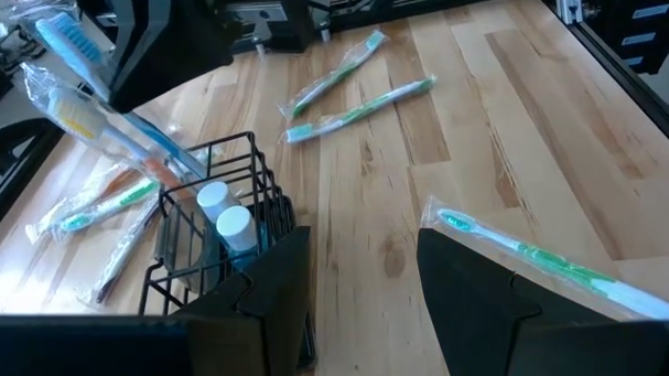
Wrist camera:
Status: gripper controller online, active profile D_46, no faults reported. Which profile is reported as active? D_46
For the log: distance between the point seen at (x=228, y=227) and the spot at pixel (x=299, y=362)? 11.1 centimetres
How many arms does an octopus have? An octopus has eight arms.
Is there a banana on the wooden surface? No, there is not.
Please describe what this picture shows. Several toothbrushes, some in clear wrappers, lie on a wooden tabletop near a black wire basket holding white-capped items, with black gripper parts in the foreground.
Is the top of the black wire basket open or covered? Open
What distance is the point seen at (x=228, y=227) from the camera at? 21.8 centimetres
